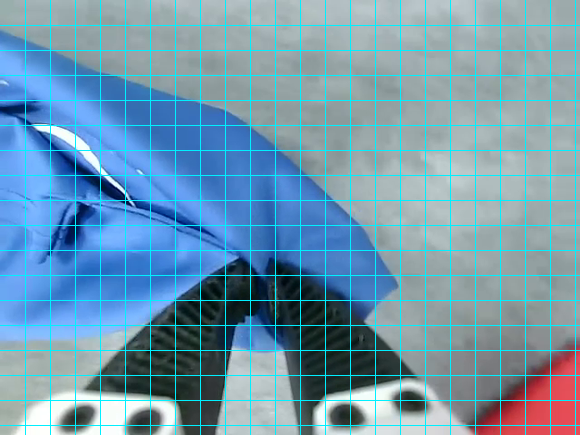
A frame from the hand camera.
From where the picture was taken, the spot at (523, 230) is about 9 in away.
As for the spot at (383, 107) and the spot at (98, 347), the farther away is the spot at (98, 347).
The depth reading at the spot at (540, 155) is 8 in.
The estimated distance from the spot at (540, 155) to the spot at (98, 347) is 11 in.
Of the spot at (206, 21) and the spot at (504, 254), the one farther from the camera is the spot at (504, 254).
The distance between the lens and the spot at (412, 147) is 8 in.
